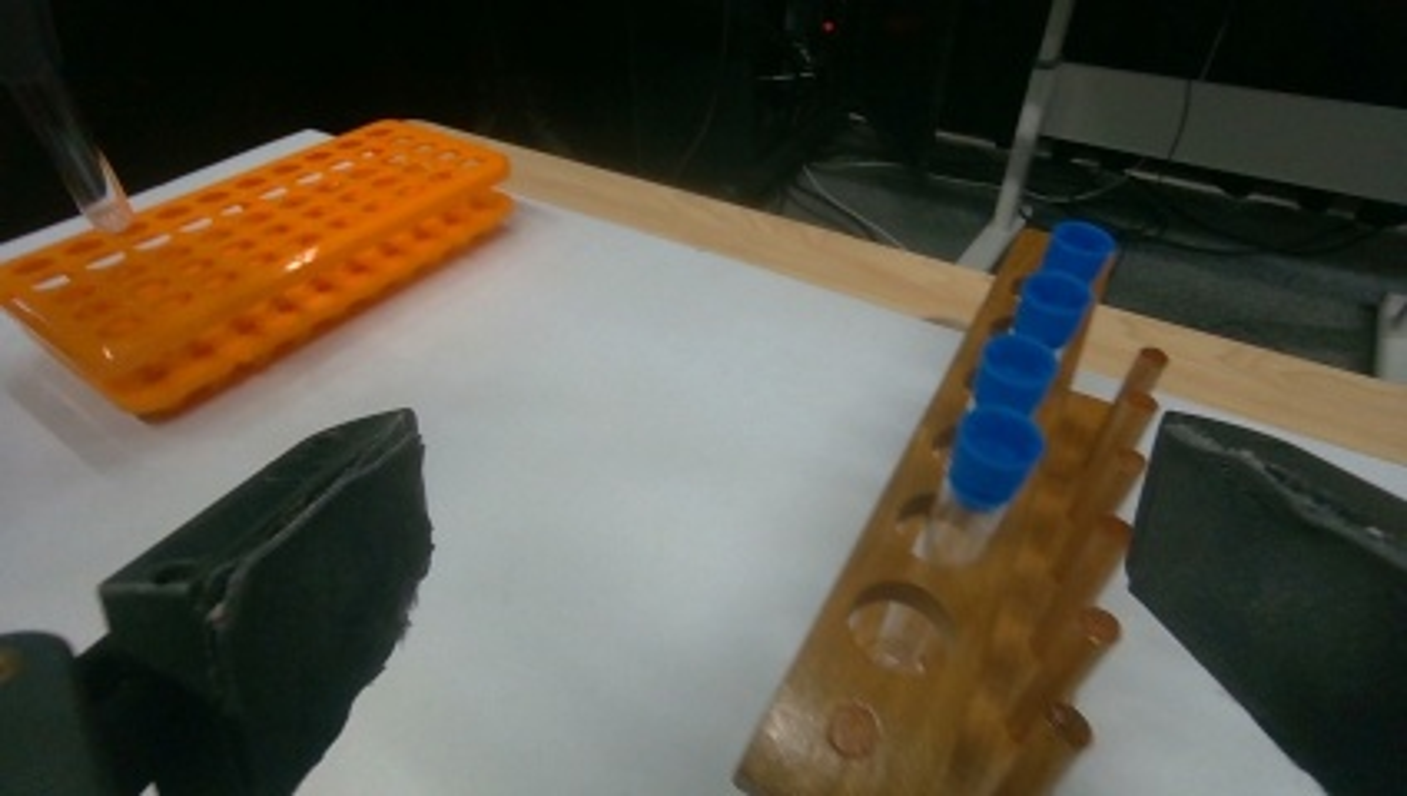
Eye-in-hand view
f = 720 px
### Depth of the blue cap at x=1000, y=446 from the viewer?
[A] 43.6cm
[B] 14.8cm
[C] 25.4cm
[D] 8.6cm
B

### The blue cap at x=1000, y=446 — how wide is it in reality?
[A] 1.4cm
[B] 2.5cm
A

